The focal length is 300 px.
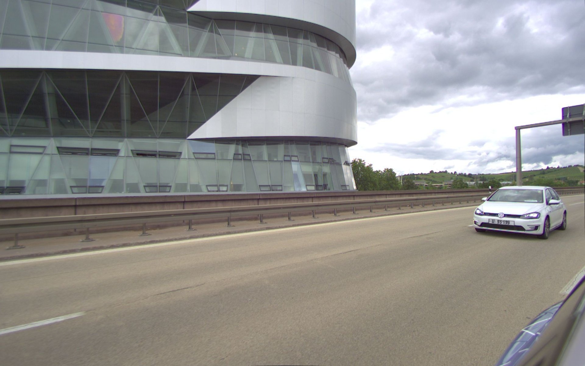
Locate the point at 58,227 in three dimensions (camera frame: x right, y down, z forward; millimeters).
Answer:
(-5297, 1071, 6945)

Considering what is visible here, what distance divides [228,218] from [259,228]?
2.00 meters

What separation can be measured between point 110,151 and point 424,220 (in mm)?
36385

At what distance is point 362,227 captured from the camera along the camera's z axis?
32.7 feet

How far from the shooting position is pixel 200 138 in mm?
34400

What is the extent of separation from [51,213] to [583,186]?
67919 millimetres

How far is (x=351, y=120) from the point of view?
44.1m

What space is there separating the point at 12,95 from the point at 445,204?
35.7 meters

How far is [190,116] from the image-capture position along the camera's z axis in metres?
33.2

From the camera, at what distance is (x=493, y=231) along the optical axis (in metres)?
9.20

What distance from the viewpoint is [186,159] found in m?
33.0

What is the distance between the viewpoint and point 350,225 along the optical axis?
408 inches

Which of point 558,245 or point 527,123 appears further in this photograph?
point 527,123

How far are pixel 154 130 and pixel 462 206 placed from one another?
2908cm

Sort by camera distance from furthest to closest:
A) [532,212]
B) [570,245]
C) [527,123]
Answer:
[527,123], [532,212], [570,245]

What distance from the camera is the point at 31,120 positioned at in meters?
27.2

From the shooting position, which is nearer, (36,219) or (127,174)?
(36,219)

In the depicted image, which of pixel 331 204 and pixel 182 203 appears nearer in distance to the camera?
pixel 182 203

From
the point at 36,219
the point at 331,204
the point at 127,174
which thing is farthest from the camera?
the point at 127,174

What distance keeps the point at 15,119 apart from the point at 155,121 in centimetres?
1138

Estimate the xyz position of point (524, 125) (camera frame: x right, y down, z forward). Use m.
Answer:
(25.30, -5.60, 32.46)

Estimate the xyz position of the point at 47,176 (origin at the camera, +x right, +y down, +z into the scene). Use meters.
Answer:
(-22.01, -0.24, 27.55)

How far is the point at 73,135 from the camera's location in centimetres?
2899
